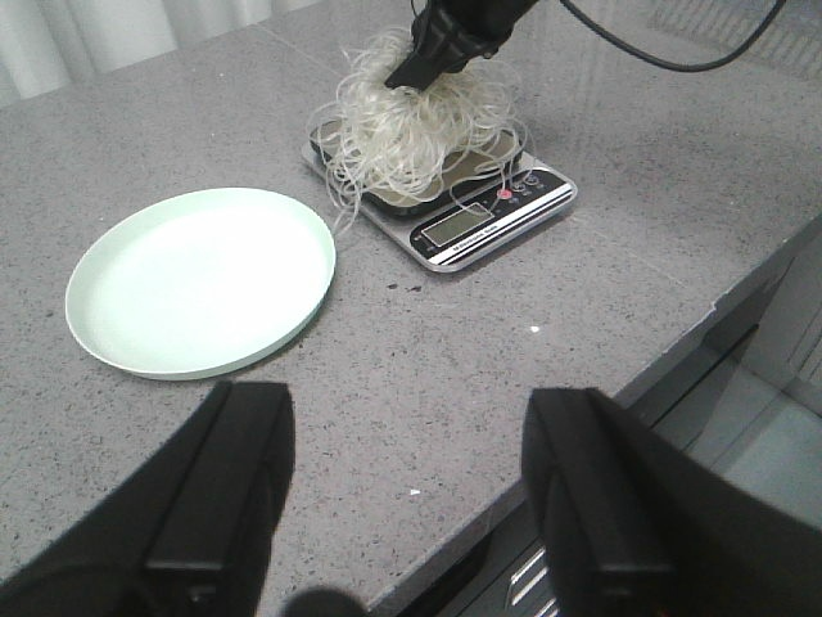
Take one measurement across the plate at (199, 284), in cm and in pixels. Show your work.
Physical size ~ 17.9 cm
Opposite edges: (67, 323), (334, 247)
Apparent size = sqrt((334 - 67)**2 + (323 - 247)**2) = 278 px
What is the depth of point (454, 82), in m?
0.466
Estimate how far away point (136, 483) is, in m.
0.083
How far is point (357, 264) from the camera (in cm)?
46.8
